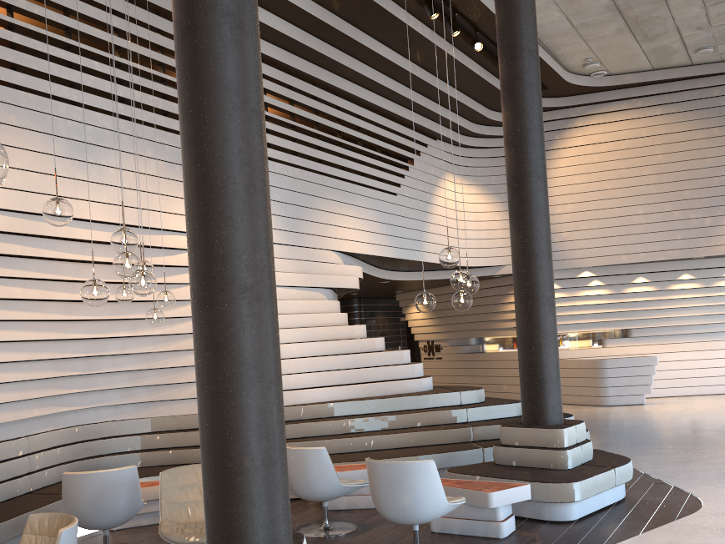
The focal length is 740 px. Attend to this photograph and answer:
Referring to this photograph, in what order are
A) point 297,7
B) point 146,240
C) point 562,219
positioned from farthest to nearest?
point 562,219 → point 297,7 → point 146,240

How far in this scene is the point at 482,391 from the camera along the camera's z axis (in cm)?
901

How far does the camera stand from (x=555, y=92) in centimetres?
1416

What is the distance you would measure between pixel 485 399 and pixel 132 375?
14.5 ft

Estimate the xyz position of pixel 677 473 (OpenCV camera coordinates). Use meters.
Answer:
(3.28, 2.10, 7.64)

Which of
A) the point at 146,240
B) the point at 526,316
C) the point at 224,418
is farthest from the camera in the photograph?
the point at 146,240

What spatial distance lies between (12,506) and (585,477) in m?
4.89

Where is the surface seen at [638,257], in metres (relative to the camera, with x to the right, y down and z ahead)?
(5.20, -0.26, 14.15)

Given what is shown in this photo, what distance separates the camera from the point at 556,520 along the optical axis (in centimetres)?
598

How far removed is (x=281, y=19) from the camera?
9.23 m

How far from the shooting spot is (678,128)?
1410 cm

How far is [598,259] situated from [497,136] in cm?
311

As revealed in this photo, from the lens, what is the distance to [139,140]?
7.44 meters

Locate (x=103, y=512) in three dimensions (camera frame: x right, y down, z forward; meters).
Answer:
(-1.97, 1.82, 5.38)

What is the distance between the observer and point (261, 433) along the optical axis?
302cm

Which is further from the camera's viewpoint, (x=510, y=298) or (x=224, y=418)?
(x=510, y=298)

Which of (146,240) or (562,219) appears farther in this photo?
(562,219)

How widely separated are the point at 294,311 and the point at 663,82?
895 centimetres

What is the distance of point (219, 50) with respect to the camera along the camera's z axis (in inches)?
123

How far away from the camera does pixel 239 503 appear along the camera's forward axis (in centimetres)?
297

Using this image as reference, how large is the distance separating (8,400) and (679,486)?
20.7ft

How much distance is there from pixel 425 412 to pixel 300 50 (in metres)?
4.95

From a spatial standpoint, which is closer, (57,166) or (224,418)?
(224,418)
